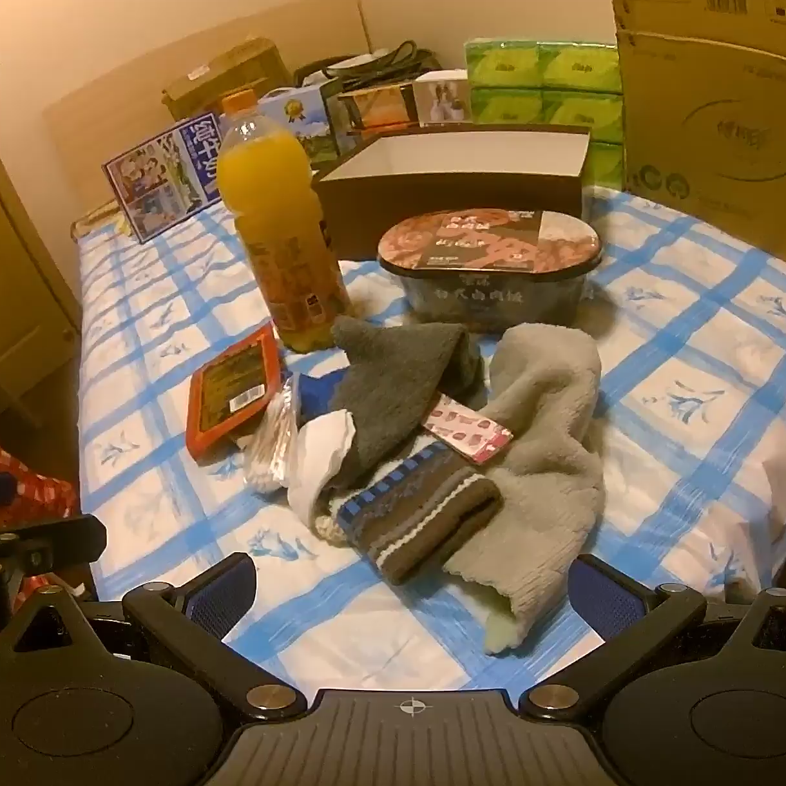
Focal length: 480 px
Q: Which is the more faraway one, the dark grey sock at (393, 377) or the striped sock at (426, 512)?
A: dark grey sock
Q: how far between the striped sock at (426, 512) and the dark grey sock at (393, 377)
Report lengths in millimetres. Digits only.
A: 110
Q: Compute the real length of the striped sock at (426, 512). Report lengths in millimetres. Digits only.
A: 91
Q: how far away is the light grey sock at (549, 448) from the camera in this shot
Report lengths in millimetres. Digits only.
A: 297
